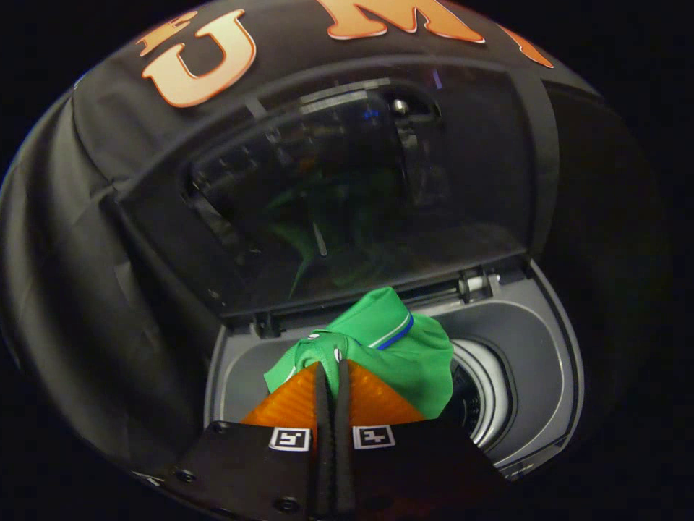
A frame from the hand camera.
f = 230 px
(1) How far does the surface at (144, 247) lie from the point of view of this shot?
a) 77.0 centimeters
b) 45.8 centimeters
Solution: b)
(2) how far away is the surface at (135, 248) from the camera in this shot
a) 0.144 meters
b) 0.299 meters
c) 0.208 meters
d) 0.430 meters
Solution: d)
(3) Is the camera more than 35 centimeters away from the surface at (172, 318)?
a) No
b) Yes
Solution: b)
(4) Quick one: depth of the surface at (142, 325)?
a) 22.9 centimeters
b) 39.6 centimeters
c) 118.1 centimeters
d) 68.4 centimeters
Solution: b)
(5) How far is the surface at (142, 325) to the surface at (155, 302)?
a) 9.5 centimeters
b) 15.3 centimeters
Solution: a)
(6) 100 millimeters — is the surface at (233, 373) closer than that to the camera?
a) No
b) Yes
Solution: a)
